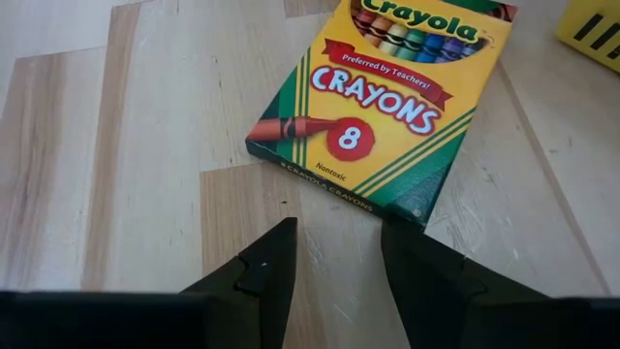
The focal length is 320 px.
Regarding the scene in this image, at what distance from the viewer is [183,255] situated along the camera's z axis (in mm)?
113

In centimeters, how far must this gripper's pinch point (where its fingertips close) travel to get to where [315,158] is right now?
2.6

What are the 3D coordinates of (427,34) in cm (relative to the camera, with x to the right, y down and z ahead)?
(4.8, -5.8, 12.9)

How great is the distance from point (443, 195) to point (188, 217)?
96mm

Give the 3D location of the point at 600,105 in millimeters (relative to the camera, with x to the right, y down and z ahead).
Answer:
(118, -29, 128)

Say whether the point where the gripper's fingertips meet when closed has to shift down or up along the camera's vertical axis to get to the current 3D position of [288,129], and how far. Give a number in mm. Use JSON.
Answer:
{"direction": "up", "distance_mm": 36}

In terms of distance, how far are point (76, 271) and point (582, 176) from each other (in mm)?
190

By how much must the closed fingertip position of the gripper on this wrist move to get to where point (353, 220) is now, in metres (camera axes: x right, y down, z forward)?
(0.005, -0.002, 0.006)

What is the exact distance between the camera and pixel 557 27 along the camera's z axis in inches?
5.63

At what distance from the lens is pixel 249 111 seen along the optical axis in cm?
13.4

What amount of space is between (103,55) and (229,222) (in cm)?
10.6

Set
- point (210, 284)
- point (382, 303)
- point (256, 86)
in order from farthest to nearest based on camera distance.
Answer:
point (256, 86)
point (382, 303)
point (210, 284)

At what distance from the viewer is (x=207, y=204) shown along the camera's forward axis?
12.0cm

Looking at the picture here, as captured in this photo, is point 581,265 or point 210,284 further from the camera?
point 581,265

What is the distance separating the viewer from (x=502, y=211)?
0.114 m

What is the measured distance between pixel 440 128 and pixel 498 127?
0.032 m

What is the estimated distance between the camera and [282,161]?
11.8 centimetres

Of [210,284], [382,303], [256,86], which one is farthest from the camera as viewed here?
[256,86]

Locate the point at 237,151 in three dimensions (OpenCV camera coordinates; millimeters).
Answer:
(-29, -10, 127)

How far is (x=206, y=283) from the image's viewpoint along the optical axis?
0.202 ft

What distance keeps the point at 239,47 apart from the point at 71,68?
80mm

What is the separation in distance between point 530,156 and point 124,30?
0.191m

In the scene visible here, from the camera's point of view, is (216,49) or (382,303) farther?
(216,49)

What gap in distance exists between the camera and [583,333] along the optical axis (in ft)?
0.118

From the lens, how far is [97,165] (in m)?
0.128

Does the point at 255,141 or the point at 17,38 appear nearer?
the point at 255,141

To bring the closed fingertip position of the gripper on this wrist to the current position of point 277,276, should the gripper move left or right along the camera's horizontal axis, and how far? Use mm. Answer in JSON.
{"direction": "left", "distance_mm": 18}
